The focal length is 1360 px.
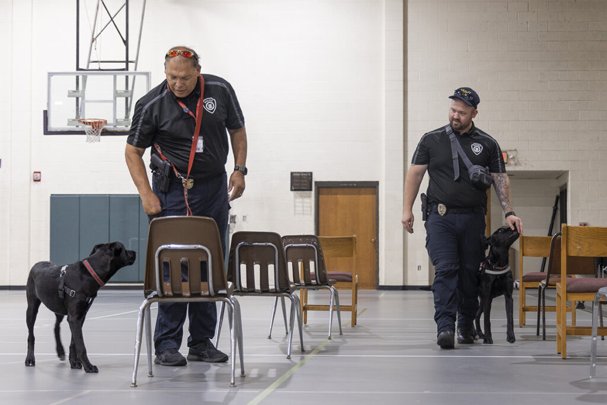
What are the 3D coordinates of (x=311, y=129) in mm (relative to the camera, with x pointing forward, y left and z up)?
(25812, -152, 1389)

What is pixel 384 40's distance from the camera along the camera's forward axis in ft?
84.9

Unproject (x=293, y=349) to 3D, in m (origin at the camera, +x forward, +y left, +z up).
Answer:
(8.89, 0.07, -0.96)

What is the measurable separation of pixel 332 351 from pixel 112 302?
1115 centimetres

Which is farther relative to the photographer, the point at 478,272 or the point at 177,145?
the point at 478,272

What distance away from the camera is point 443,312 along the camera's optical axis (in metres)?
8.96

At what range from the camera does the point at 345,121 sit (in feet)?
84.7

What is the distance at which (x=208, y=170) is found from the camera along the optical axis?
752cm

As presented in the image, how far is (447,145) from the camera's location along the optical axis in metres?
9.51

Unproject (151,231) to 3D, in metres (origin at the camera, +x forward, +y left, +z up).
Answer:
(6.27, 0.70, -0.13)

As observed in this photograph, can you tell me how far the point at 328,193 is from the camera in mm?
25844

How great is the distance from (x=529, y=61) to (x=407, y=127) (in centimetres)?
259

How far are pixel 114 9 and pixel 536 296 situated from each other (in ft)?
32.6

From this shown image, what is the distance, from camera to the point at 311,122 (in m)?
25.8

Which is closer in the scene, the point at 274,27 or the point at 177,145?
the point at 177,145

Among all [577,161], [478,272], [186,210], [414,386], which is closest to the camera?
[414,386]

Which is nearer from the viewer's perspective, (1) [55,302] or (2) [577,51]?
(1) [55,302]

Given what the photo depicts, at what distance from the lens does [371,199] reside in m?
25.8

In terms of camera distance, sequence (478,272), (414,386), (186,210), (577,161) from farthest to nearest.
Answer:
(577,161) > (478,272) > (186,210) > (414,386)

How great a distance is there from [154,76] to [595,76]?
328 inches

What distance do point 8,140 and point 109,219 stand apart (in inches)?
101

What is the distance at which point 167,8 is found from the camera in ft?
86.0

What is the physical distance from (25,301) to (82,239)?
21.0 ft
